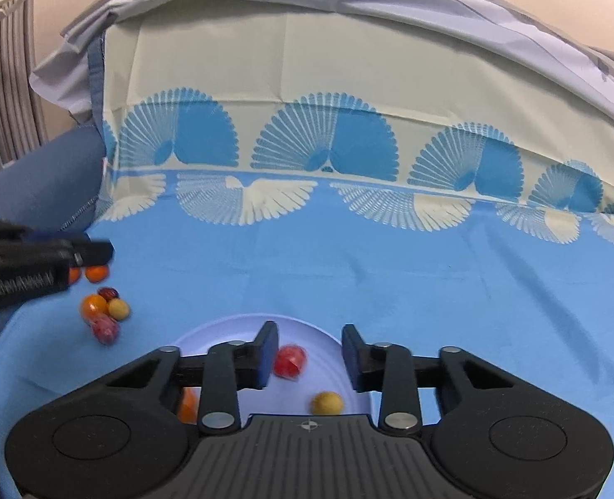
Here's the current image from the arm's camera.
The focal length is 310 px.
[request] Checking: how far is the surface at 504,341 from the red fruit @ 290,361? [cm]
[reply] 24.6 centimetres
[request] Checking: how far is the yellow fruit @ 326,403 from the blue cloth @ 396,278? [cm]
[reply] 20.6 centimetres
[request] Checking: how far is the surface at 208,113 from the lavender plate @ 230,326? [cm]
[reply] 42.7 centimetres
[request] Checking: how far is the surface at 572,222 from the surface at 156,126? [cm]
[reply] 92.1 centimetres
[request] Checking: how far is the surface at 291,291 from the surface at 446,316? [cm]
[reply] 19.0 centimetres
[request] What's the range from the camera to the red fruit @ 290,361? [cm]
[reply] 26.6 centimetres
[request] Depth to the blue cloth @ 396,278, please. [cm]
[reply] 38.8 centimetres
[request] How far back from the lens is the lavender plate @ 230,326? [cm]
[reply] 30.4 centimetres
